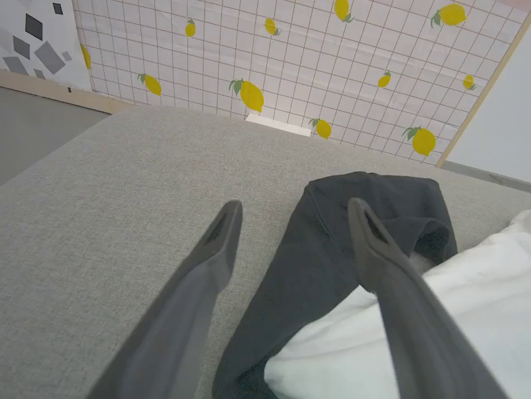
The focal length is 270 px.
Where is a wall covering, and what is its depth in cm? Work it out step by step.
Pixel: (367, 71)
Edges: (92, 81), (487, 81)
Size in the image = 487 - 92 = 395 px
Real size ≈ 129.0 cm
Distance = focal length * real size / size in the image = 270 * 129.0 / 395 = 88.2 cm
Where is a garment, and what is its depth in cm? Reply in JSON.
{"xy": [308, 281], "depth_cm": 19.4}
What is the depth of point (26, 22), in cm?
84.6
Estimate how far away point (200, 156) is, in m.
0.328
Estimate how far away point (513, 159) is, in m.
1.097
